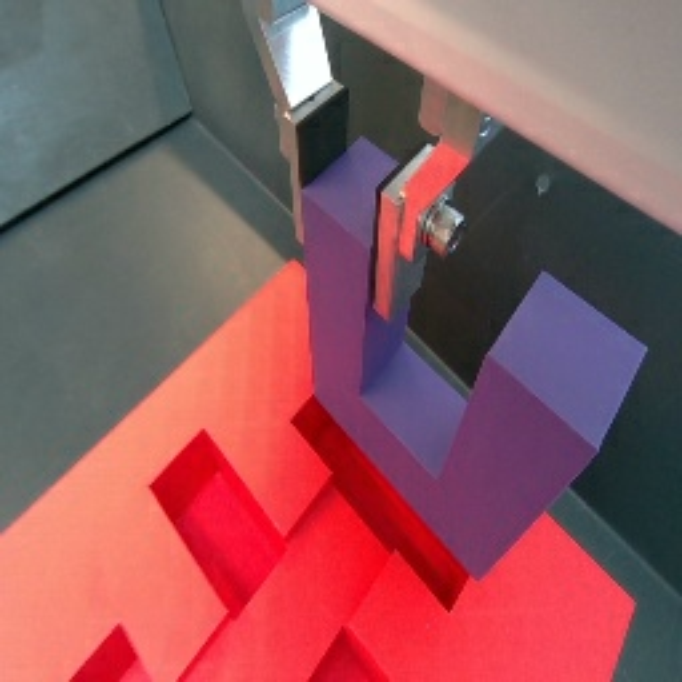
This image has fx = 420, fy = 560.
Q1. Depth to the surface at (105, 640), please.
A1. 0.175 metres.

Q2. Kindly provide the distance between the surface at (289, 78) and the surface at (408, 592).
A2. 0.167 metres.

Q3. What's the distance to the surface at (672, 283) from the camera position?
A3. 0.204 metres.

Q4. How far apart are the surface at (672, 283) and the surface at (187, 326) in real space, point to point?
A4. 0.297 metres.

Q5. Could you work out the distance between the surface at (75, 590) and the surface at (105, 640)?
A5. 0.022 metres.

Q6. What is the depth value of the surface at (153, 374)?
A6. 0.291 metres.

